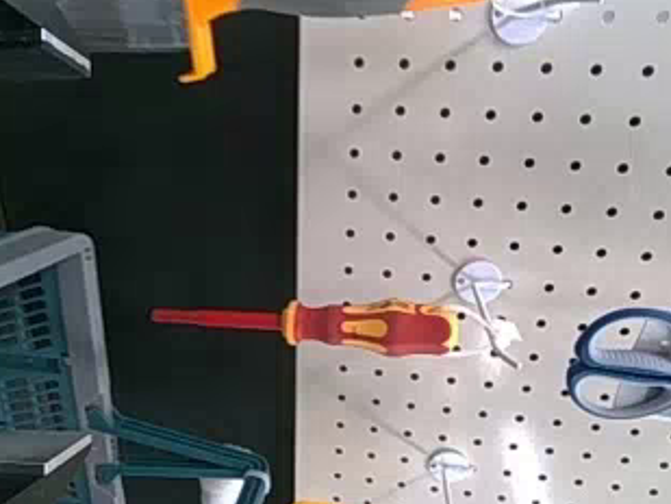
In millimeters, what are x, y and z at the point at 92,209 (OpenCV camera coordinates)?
(-197, -34, 375)

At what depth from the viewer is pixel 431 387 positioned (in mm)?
378

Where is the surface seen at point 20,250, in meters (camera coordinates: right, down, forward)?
(-0.160, -0.001, 0.233)

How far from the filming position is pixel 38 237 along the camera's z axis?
10.04 inches

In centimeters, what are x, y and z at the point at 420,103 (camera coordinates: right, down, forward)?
(5.5, -9.7, 30.9)

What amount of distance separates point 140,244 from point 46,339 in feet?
0.364

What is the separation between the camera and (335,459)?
1.364ft

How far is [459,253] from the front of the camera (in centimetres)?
33.8

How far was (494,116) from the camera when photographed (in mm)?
307

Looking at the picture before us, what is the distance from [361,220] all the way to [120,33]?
187 millimetres

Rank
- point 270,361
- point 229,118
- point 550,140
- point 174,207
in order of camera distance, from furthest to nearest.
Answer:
point 270,361
point 174,207
point 229,118
point 550,140

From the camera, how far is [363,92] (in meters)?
0.311

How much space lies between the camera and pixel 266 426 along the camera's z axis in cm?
43.3

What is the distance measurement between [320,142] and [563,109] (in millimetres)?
156

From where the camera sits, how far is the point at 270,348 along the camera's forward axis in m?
0.401

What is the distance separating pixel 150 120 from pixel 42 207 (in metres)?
0.126

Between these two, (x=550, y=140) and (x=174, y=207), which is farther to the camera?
(x=174, y=207)

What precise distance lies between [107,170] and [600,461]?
45.6 centimetres

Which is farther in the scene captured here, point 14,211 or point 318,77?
point 14,211

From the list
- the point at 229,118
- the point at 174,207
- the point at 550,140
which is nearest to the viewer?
the point at 550,140

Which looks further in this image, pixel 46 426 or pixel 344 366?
pixel 344 366

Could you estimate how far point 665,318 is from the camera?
243 millimetres

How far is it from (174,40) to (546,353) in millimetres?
322
